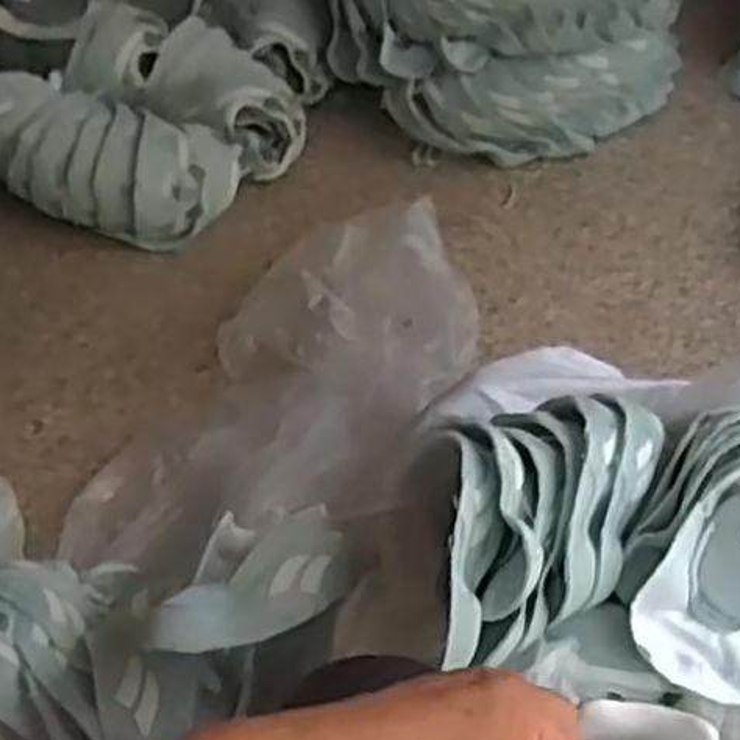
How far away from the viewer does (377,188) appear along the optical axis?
1560mm

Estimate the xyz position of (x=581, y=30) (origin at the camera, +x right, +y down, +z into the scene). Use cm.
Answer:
(29.5, -46.4, 151.9)

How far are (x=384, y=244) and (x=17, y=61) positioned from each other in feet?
2.959

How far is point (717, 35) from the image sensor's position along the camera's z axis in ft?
5.854

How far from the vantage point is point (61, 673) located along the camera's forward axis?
86.7 centimetres

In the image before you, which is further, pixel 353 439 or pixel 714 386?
pixel 353 439

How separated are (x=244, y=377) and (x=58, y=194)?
371 mm

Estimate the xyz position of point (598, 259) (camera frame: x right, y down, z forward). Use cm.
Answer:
(30.2, -14.1, 141.7)

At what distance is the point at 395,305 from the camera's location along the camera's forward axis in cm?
122.1

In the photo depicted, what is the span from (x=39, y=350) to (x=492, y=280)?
0.560 metres

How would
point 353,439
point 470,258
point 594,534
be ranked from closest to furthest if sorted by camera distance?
1. point 594,534
2. point 353,439
3. point 470,258

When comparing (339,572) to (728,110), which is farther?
(728,110)

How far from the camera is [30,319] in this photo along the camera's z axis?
1.382 m

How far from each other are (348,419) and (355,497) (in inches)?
5.54

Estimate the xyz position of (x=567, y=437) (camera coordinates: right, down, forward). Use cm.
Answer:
(15.6, 5.4, 84.1)

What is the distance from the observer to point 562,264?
1.416m

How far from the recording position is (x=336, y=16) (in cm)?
160.8

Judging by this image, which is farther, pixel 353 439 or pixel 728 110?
pixel 728 110

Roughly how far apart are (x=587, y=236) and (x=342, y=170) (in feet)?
1.217

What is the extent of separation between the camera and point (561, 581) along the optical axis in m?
0.778

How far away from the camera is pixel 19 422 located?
1.256m

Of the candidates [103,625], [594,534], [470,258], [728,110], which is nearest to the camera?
[594,534]

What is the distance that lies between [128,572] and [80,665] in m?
0.155
